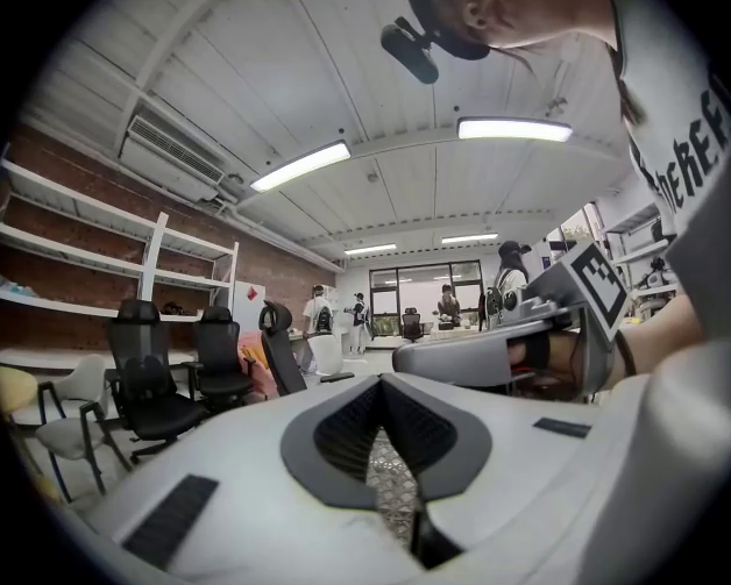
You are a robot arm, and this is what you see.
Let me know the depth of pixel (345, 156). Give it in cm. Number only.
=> 127
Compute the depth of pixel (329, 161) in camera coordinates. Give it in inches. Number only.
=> 51
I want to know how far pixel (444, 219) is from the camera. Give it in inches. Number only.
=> 110
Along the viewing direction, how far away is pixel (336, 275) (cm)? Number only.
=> 474
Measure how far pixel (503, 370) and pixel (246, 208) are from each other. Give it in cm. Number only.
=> 324
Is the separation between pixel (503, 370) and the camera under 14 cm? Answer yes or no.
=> Yes
